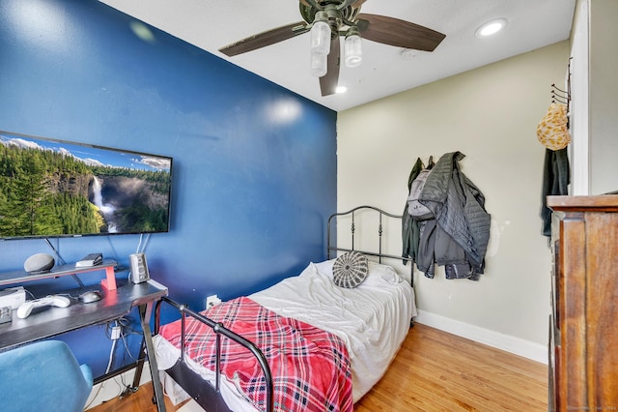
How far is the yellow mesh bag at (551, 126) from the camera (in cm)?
138.9
